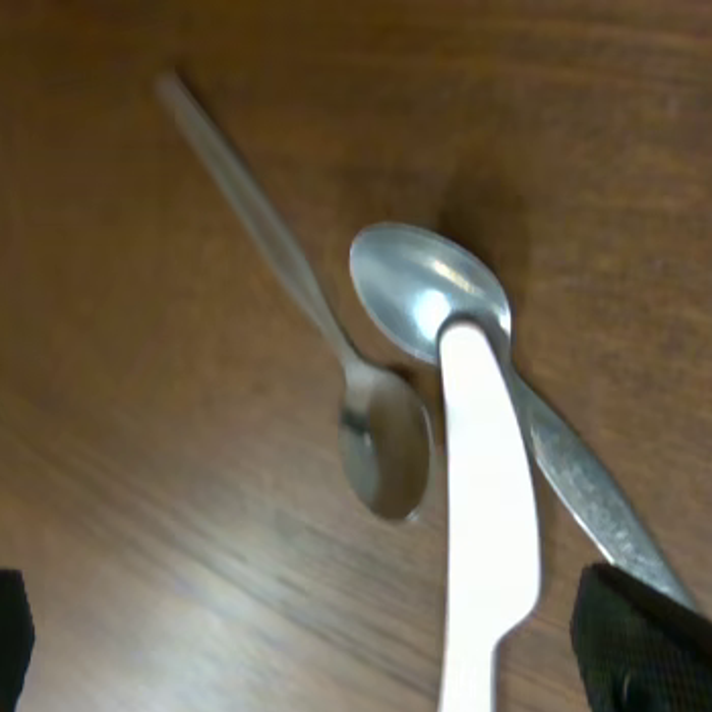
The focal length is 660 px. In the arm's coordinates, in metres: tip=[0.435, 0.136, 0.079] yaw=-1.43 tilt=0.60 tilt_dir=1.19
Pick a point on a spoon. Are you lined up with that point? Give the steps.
Spoon: at (383, 430)
Going straight down, the gripper lands at: (469, 456)
Gap right in the picture ≈ -0.024 m
Gap up in the picture ≈ 0.003 m
Picture right, in the arm's axes = (cos(yaw), sin(yaw)) = (cos(-1.43), sin(-1.43)) = (0.140, -0.990)
Picture up, in the arm's axes = (-sin(yaw), cos(yaw)) = (0.990, 0.140)
Move = gap right × picture right + gap up × picture up = -0.024 × (0.140, -0.990) + 0.003 × (0.990, 0.140) = (0.000, 0.024) m
Goal = tip + move = (0.435, 0.136) + (0.000, 0.024) = (0.435, 0.160) m
Length of the move = √(0.000² + 0.024²) = 0.024 m
Lined up (within 0.02 m)? 0.024 ≥ 0.02, so no
